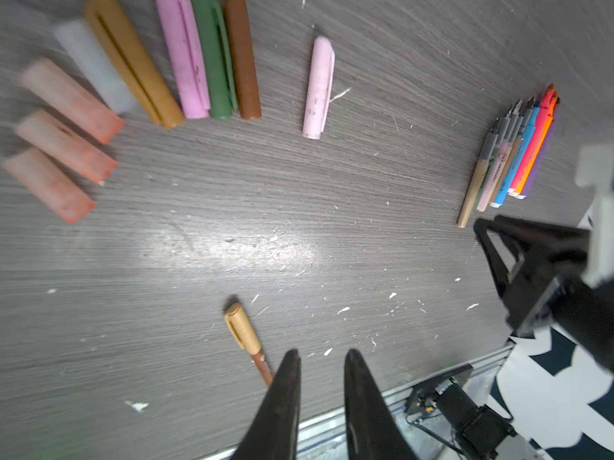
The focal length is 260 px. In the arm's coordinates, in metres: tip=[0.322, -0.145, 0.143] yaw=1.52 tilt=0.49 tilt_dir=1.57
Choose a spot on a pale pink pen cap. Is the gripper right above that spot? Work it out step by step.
Pale pink pen cap: at (323, 55)
Where the gripper would land: (239, 223)
Error right in the image: about 0.066 m
Error up in the image: about 0.105 m
Image right, in the arm's axes = (cos(yaw), sin(yaw)) = (cos(1.52), sin(1.52)) = (0.051, 0.999)
Image up, in the arm's axes = (-sin(yaw), cos(yaw)) = (-0.999, 0.051)
Move = error right * image right + error up * image up = 0.066 * (0.051, 0.999) + 0.105 * (-0.999, 0.051) = (-0.102, 0.071) m
Goal = tip + move = (0.322, -0.145) + (-0.102, 0.071) = (0.220, -0.074) m
Distance to move = sqrt((-0.102)^2 + 0.071^2) = 0.124 m
Lined up (within 0.02 m)? 0.124 >= 0.02, so no
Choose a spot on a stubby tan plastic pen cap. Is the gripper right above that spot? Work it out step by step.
Stubby tan plastic pen cap: at (236, 318)
Where the gripper would land: (239, 223)
Error right in the image: about -0.015 m
Error up in the image: about -0.077 m
Image right, in the arm's axes = (cos(yaw), sin(yaw)) = (cos(1.52), sin(1.52)) = (0.051, 0.999)
Image up, in the arm's axes = (-sin(yaw), cos(yaw)) = (-0.999, 0.051)
Move = error right * image right + error up * image up = -0.015 * (0.051, 0.999) + (-0.077) * (-0.999, 0.051) = (0.076, -0.019) m
Goal = tip + move = (0.322, -0.145) + (0.076, -0.019) = (0.398, -0.164) m
Distance to move = sqrt(0.076^2 + (-0.019)^2) = 0.078 m
Lined up (within 0.02 m)? 0.078 >= 0.02, so no
